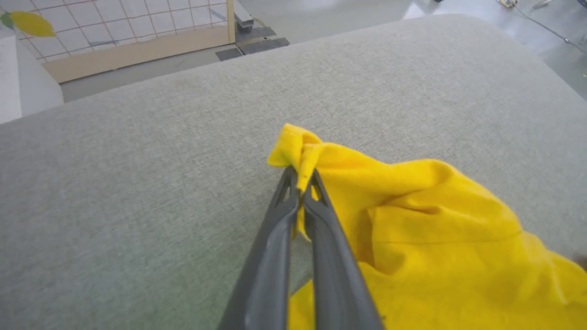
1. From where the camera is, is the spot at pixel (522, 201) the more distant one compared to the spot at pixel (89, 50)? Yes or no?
no
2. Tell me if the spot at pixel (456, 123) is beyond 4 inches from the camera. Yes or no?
yes
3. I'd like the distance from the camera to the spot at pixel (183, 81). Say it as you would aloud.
seven inches
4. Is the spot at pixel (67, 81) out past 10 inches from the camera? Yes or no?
yes
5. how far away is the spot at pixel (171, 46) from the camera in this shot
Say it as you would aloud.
twenty-five inches
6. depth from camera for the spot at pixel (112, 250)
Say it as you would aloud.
four inches
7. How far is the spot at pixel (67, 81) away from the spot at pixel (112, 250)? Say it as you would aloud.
twenty-eight inches
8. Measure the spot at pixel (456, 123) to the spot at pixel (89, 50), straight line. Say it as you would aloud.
thirty inches
